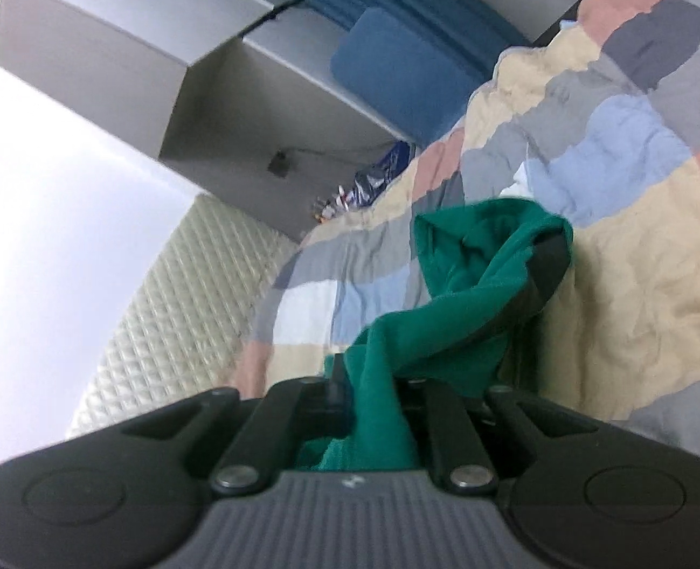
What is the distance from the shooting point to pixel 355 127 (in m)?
1.828

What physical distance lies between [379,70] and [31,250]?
1667 mm

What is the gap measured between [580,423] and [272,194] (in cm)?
200.5

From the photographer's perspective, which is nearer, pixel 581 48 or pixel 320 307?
pixel 581 48

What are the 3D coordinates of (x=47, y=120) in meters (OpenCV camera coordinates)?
(-1.499, -0.787, 1.437)

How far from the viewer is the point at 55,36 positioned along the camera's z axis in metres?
1.102

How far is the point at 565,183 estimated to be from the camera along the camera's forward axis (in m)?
0.489

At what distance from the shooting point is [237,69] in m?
1.638

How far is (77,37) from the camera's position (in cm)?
111.4

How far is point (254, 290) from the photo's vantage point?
5.129 ft

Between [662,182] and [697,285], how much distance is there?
0.428ft

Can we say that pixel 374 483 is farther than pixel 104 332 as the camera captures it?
No

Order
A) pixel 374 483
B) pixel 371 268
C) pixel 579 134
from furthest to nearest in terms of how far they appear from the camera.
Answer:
1. pixel 371 268
2. pixel 579 134
3. pixel 374 483

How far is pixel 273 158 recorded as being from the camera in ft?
6.655

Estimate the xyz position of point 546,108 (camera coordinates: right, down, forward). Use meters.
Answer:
(0.337, -0.301, 0.584)

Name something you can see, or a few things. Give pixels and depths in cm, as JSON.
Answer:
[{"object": "patchwork quilt", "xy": [646, 283], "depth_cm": 29.6}]

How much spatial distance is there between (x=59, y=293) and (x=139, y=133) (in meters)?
0.748

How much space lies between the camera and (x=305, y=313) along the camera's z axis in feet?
3.472
